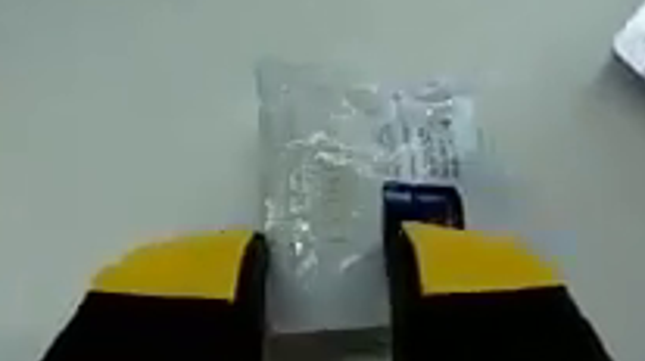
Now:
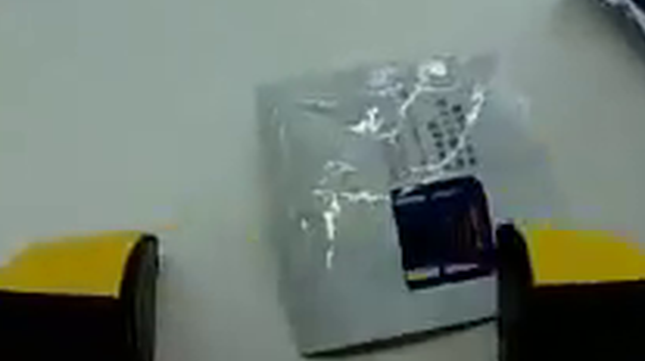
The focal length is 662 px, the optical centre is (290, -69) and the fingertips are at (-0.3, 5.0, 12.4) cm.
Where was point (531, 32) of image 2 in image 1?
[566, 111]
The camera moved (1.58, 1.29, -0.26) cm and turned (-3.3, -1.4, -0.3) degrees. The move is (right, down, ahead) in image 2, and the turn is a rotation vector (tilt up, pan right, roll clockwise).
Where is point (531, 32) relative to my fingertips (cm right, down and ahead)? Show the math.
In image 1: (566, 111)
Lens distortion: too large to triangulate
Depth ~ 16.6 cm
Right of the camera ~ 6.4 cm
Down from the camera ~ 2.7 cm
From the fingertips = (right, down, depth) - fingertips = (6.4, 2.7, 16.6) - (-0.3, 5.0, 12.4) = (6.7, -2.3, 4.2) cm
If I closed now, would that point be between the fingertips? no
